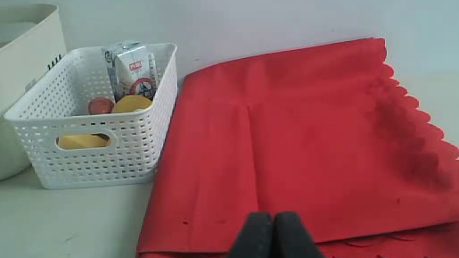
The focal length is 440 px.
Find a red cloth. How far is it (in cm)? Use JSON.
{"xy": [310, 132], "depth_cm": 53.5}
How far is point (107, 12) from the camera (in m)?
0.656
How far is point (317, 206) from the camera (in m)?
0.411
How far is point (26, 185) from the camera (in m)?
0.485
